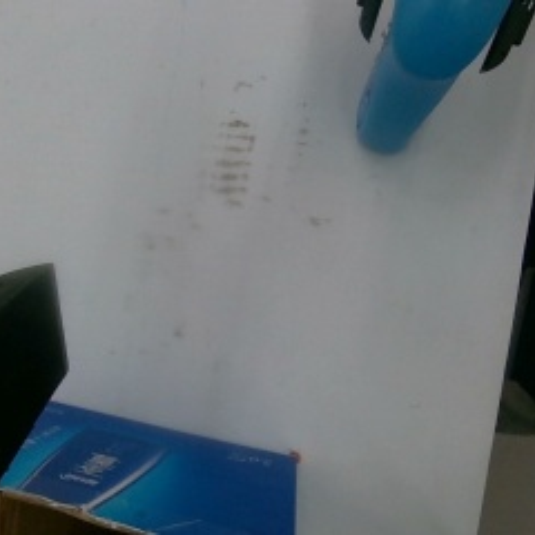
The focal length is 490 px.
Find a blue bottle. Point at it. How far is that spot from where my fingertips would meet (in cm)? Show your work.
Where the fingertips would meet: pixel (278, 300), depth ≈ 11.4 cm
Blue bottle: pixel (442, 30), depth ≈ 22.7 cm
Ahead = object depth − fingertip depth = 22.7 − 11.4 = 11.3 cm
Right of the fingertips ≈ 8.7 cm
Down from the fingertips ≈ -12.0 cm
Distance = √(ahead² + right² + down²) = √(11.3² + 8.7² + (-12.0)²) = 18.6 cm
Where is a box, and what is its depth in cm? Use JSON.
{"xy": [110, 473], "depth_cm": 29.4}
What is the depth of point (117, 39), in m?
0.42
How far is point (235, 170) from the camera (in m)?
0.40
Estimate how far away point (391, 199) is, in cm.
38.7
